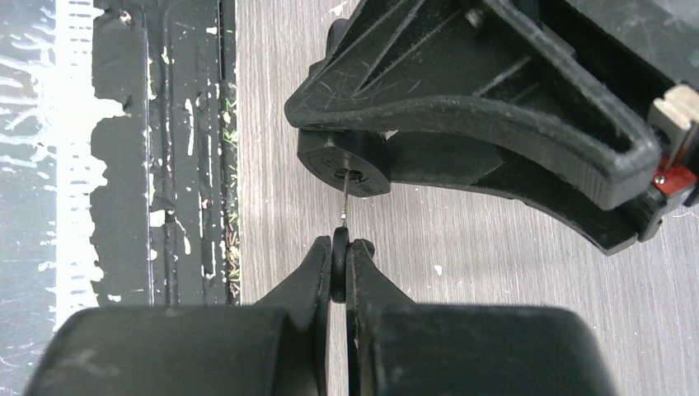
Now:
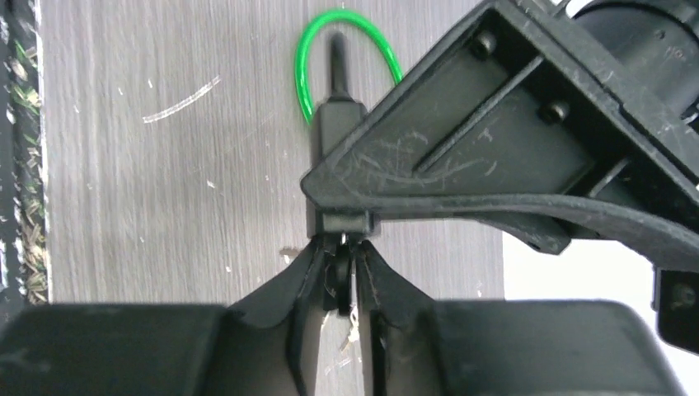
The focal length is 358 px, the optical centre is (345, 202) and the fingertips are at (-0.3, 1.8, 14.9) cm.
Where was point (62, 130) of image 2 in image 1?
[249, 157]
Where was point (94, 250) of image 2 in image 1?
[269, 252]
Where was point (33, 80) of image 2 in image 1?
[233, 122]
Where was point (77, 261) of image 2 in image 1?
[258, 261]
